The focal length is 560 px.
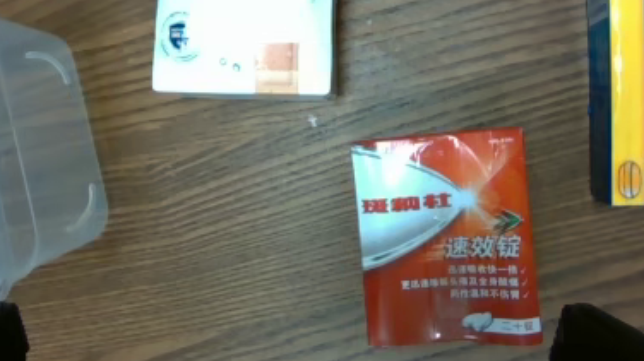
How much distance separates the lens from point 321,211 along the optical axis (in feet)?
0.896

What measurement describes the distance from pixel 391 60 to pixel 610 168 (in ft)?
0.333

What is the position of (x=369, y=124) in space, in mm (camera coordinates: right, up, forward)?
(22, 27, 265)

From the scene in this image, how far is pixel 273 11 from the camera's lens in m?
0.228

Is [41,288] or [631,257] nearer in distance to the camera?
[631,257]

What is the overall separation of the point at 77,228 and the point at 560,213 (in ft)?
0.721

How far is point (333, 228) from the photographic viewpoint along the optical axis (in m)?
0.273

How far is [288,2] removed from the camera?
227mm

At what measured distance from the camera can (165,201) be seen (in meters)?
0.285

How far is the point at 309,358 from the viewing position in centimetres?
28.2

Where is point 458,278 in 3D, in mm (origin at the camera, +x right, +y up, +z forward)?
(55, -39, 237)

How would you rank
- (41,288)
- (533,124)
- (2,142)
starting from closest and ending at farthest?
(2,142), (533,124), (41,288)

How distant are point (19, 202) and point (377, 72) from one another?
6.46 inches

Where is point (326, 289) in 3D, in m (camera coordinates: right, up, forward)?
(0.002, -0.053, 0.277)

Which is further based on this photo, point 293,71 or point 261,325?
point 261,325

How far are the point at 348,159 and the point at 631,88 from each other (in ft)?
0.394

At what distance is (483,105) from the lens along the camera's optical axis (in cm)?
25.6

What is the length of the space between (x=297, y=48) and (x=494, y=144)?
0.292 ft

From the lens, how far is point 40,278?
0.300m

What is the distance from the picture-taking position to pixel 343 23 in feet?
0.857

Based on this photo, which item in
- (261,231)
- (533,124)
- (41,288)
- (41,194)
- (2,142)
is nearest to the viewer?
(2,142)

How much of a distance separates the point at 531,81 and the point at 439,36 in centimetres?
4.5

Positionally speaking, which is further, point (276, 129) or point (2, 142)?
point (276, 129)
